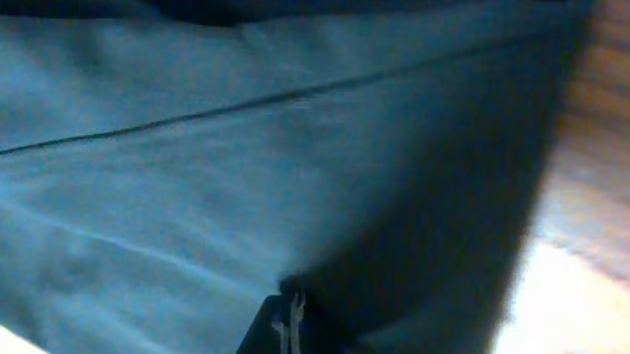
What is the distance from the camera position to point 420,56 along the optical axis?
0.089m

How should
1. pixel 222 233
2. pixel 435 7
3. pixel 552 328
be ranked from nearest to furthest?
pixel 435 7, pixel 552 328, pixel 222 233

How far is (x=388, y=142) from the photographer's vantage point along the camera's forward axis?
0.327 ft

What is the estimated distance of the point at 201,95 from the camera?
0.111m

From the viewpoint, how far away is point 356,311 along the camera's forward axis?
121 millimetres

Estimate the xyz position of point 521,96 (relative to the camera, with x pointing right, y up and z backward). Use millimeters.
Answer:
(39, 15, -86)

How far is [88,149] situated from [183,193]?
0.113 feet

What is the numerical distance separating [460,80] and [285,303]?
0.055m

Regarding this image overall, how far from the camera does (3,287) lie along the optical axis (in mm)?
195

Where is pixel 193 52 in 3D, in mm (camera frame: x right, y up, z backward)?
(-29, 30, -107)

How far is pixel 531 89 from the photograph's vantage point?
85mm

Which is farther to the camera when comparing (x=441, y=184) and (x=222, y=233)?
(x=222, y=233)

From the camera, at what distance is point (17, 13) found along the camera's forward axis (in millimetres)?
123

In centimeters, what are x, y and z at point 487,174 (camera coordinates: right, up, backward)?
(3.6, 0.1, -9.7)

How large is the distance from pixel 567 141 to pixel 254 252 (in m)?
0.080

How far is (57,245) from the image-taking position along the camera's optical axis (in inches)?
6.51

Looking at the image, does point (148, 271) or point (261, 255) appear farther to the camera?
point (148, 271)

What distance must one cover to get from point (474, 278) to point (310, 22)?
6.9cm

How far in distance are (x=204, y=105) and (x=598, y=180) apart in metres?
0.087

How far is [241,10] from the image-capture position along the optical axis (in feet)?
0.331

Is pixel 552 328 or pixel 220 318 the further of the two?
pixel 220 318

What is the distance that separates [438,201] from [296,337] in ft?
0.153

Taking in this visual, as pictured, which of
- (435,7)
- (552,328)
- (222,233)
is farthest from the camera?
(222,233)
